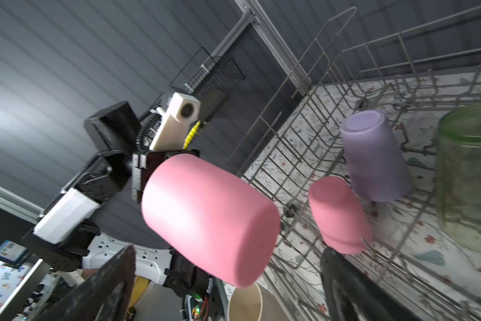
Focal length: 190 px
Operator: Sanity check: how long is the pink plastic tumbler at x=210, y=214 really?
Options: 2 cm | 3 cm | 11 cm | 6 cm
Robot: 11 cm
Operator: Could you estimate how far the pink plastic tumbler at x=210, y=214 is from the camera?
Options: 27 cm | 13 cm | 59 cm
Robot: 13 cm
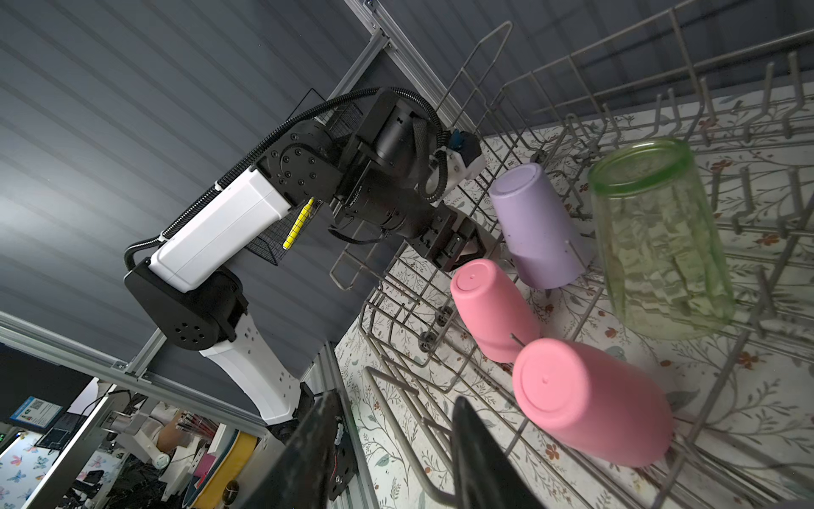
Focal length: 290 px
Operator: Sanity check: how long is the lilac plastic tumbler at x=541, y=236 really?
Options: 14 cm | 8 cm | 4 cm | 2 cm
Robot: 14 cm
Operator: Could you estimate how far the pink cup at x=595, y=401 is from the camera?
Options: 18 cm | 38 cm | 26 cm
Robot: 18 cm
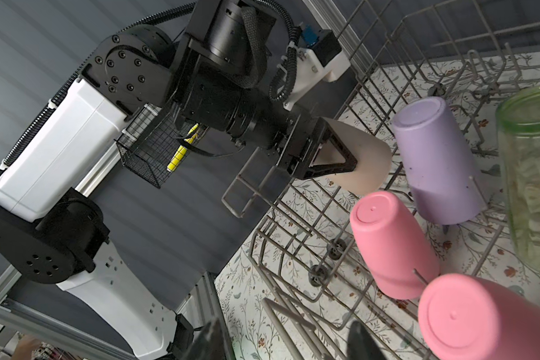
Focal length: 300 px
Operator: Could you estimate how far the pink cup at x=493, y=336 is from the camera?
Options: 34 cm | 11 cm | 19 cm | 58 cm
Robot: 19 cm
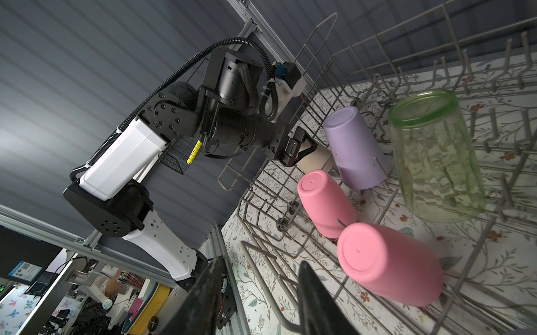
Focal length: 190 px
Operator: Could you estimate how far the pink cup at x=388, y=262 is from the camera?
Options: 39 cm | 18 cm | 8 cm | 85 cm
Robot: 18 cm
